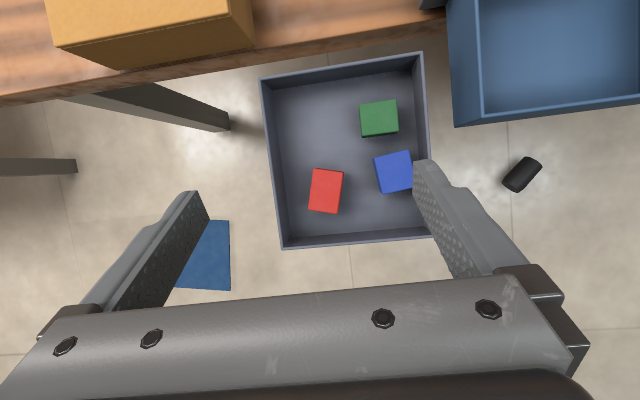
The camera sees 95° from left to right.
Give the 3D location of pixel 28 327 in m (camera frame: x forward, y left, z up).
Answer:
(1.378, 1.366, -0.598)

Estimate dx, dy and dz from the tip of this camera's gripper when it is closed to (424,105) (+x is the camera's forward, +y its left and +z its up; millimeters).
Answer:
(157, -118, 96)

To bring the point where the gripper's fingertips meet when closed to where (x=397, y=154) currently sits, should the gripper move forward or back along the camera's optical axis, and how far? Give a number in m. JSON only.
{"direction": "forward", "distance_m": 0.175}

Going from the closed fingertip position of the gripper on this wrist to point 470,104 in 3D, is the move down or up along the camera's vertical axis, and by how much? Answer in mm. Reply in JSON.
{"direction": "up", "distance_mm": 93}

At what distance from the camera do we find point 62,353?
0.213 feet

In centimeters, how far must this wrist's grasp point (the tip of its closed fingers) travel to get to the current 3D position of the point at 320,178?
19.0

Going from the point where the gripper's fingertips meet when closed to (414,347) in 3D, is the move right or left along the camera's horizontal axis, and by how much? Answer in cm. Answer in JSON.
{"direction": "right", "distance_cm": 2.5}

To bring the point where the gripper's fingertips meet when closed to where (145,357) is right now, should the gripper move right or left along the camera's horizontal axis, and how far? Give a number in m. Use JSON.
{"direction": "left", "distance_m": 0.028}

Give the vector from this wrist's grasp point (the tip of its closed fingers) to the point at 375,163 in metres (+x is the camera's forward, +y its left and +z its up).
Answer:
(0.180, -0.071, 0.037)

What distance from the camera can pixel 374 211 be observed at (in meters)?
0.38

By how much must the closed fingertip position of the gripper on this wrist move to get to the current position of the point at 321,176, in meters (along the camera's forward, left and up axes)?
(0.188, -0.010, 0.023)

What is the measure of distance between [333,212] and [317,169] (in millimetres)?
54

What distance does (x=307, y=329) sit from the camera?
0.06 meters

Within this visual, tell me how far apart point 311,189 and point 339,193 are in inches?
1.31

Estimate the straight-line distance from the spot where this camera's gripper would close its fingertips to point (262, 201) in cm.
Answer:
104.0

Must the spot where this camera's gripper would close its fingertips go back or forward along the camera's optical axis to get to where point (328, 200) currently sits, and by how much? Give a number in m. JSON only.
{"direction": "forward", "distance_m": 0.191}

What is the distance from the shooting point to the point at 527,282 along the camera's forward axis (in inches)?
2.95

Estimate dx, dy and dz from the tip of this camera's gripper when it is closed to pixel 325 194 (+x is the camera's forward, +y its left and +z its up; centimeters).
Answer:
(19.0, -1.4, 0.2)

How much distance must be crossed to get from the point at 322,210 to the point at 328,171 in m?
0.05

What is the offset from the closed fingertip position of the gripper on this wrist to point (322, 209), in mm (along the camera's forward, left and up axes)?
(193, -11, -15)
